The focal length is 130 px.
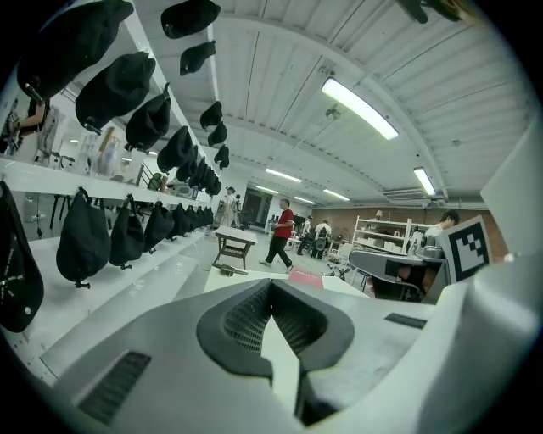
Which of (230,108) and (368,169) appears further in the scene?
(368,169)

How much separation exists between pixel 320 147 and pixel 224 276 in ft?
10.426

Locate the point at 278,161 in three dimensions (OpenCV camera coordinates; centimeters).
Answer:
(28.5, -181.9, 400.3)

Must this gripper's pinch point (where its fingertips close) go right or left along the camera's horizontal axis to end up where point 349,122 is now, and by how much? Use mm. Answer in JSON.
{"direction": "right", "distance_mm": 1318}

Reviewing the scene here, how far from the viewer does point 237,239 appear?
190.3cm

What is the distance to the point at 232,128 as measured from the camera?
2.664 m

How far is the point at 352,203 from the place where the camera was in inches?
192.23

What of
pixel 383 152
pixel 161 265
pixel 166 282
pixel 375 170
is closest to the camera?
pixel 166 282

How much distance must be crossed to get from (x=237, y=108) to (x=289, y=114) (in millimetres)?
1011

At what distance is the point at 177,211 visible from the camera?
0.740m

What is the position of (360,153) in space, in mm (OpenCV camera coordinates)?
(1994, -1420, 2334)

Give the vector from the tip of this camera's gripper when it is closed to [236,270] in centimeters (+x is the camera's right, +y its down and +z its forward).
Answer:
(-16.6, 20.1, 46.0)

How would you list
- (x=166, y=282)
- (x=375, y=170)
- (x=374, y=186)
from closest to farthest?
(x=166, y=282)
(x=375, y=170)
(x=374, y=186)

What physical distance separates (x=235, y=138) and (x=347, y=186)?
4.045 metres

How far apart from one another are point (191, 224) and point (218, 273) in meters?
0.608

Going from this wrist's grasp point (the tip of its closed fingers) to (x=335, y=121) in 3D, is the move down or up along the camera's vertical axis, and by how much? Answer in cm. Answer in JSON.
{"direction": "up", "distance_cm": 169.4}

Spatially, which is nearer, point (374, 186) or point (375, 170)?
point (375, 170)

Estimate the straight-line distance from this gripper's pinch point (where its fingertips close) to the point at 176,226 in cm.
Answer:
86.2

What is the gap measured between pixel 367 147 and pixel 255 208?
4347 mm

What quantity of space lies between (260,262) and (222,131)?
2605 mm

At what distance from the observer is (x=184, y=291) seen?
121.8cm

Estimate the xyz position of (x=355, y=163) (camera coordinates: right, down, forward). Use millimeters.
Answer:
(2157, -1369, 2779)

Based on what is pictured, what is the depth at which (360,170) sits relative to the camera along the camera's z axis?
301.9 centimetres

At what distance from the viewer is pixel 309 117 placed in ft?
6.139

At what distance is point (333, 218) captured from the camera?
5.375 meters

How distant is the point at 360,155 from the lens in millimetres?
2411

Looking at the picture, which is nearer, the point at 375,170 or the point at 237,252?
the point at 237,252
